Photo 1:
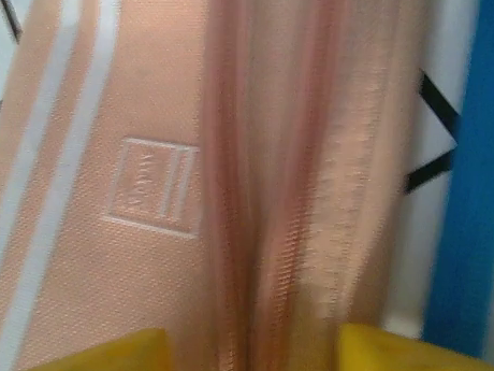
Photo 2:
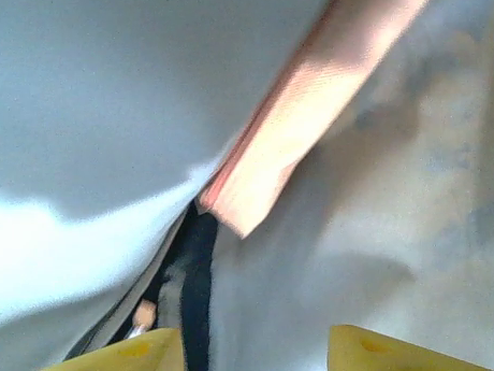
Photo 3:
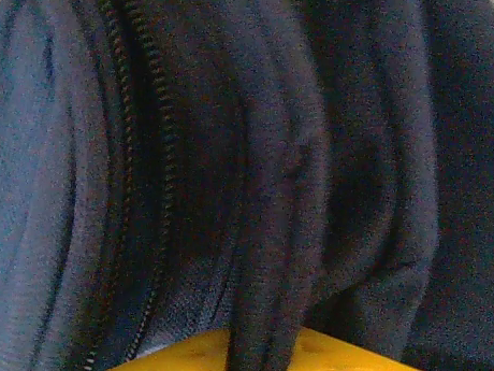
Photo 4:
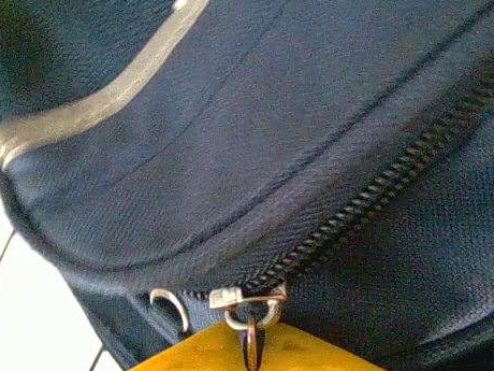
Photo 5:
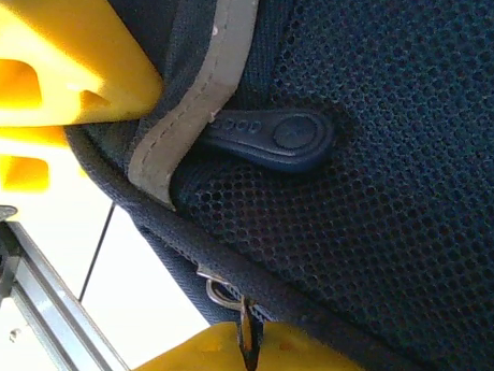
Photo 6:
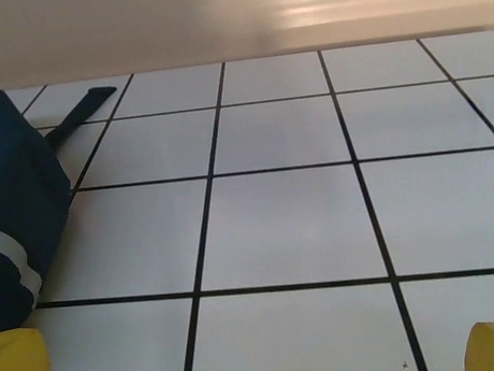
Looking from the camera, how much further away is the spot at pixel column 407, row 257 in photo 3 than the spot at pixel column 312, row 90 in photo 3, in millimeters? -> 25 mm
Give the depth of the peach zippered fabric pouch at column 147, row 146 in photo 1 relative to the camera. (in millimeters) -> 120 mm
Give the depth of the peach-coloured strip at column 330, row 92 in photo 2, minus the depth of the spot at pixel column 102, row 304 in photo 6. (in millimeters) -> -56 mm
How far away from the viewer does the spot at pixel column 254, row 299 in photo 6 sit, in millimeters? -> 213 mm
